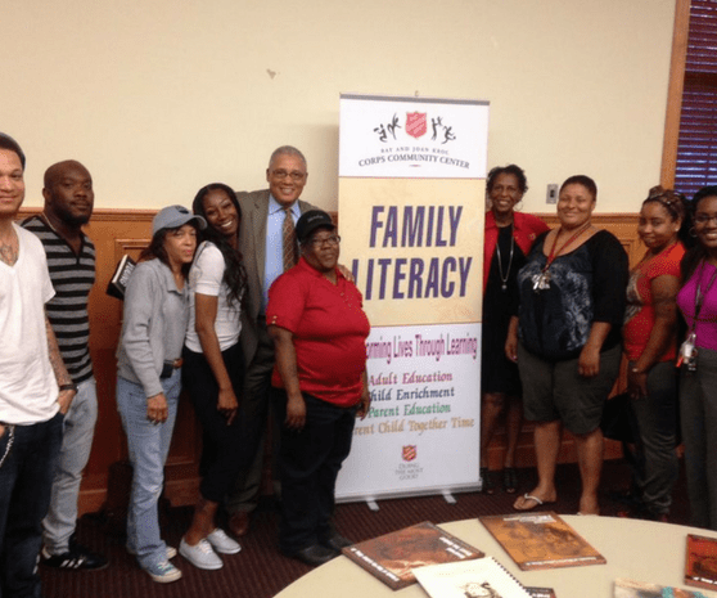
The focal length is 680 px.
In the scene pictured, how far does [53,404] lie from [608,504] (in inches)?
102

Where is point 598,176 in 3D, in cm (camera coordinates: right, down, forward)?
(132, -67, 372)

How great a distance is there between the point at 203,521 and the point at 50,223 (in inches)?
50.4

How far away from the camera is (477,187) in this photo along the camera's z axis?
127 inches

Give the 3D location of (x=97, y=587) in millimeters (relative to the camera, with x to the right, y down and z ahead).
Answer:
(-965, 1062, 2509)

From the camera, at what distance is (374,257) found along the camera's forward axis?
3143 mm

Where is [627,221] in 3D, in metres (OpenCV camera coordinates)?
(1.49, -0.43, 3.75)

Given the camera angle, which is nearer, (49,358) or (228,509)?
(49,358)

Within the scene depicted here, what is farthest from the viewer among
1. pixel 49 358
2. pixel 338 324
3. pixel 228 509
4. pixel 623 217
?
pixel 623 217

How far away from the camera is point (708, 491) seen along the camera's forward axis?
2559mm

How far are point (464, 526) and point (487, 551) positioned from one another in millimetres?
119

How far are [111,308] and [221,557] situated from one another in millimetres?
1165

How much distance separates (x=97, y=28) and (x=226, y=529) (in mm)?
2223

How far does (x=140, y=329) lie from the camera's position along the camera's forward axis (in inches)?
89.9

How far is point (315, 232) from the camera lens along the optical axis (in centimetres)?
250

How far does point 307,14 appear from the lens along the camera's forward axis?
3137mm

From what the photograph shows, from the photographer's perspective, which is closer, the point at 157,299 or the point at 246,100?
the point at 157,299

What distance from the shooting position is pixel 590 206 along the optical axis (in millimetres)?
2920

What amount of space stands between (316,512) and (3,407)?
1326 millimetres

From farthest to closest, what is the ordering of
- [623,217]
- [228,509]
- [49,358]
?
[623,217], [228,509], [49,358]

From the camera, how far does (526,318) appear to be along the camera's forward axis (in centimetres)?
302

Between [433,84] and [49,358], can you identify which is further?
[433,84]

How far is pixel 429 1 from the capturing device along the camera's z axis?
3.30m
